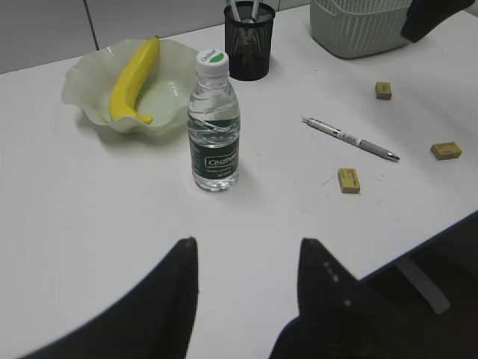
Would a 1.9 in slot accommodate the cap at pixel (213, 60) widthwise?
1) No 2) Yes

2) Yes

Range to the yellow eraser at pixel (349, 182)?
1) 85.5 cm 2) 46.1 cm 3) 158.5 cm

2) 46.1 cm

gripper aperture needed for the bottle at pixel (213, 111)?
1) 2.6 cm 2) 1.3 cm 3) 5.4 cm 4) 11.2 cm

3) 5.4 cm

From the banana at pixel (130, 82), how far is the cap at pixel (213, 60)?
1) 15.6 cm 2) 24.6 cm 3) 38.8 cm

2) 24.6 cm

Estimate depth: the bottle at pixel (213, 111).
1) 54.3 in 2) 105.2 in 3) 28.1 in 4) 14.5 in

4) 14.5 in

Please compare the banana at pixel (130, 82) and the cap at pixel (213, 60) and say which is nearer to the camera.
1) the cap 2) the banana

1) the cap

